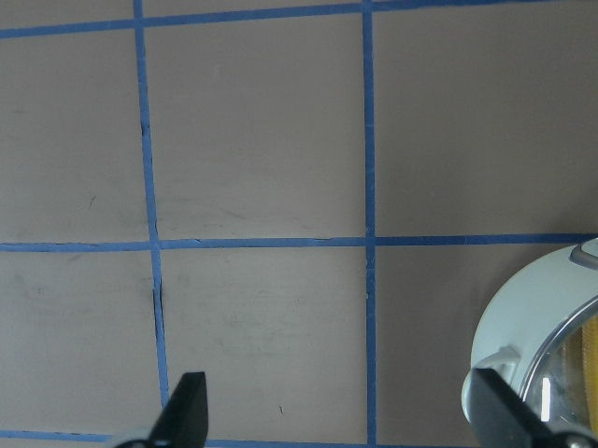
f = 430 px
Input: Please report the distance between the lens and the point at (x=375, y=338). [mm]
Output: The camera is 471 mm from the point at (x=375, y=338).
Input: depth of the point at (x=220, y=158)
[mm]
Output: Its depth is about 465 mm.
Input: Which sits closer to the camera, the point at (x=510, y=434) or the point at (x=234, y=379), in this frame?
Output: Going with the point at (x=510, y=434).
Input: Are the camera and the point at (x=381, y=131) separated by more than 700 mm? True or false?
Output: false
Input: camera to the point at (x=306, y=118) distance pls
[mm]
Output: The camera is 450 mm from the point at (x=306, y=118).
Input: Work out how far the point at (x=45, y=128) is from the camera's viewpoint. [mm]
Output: Roughly 481 mm from the viewpoint.
